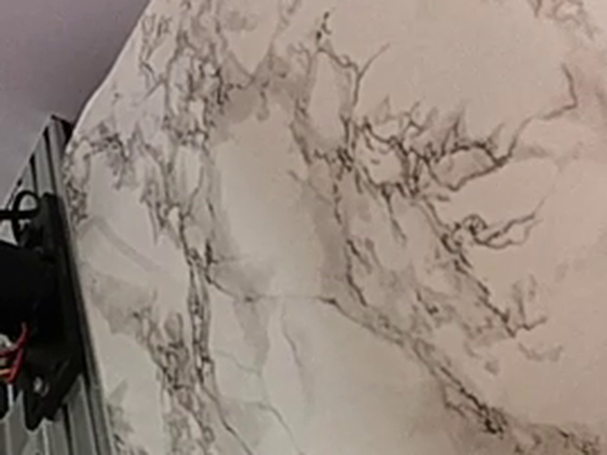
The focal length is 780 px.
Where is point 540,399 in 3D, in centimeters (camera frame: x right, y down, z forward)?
(6.3, 4.3, 19.6)

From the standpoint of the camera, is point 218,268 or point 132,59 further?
point 132,59

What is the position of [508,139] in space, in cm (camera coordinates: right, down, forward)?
(6.4, -2.8, 23.8)

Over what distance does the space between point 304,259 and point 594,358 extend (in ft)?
0.448

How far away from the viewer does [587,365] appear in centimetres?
18.9

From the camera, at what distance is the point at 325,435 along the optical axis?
255mm

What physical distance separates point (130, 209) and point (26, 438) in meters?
0.164

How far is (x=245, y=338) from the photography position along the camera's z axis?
0.313 m

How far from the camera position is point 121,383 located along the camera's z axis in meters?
0.386

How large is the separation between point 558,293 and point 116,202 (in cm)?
33.2

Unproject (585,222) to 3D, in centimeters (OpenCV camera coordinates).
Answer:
(7.7, -0.3, 20.4)

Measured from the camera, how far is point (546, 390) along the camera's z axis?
19.5 cm

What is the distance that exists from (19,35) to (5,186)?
0.515ft

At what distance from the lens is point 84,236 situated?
0.505 meters

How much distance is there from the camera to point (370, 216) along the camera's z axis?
0.278 m

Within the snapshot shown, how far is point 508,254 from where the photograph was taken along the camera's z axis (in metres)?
0.223

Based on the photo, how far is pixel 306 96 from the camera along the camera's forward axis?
34.0cm

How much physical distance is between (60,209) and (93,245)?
0.342ft

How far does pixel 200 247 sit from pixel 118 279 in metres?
0.086
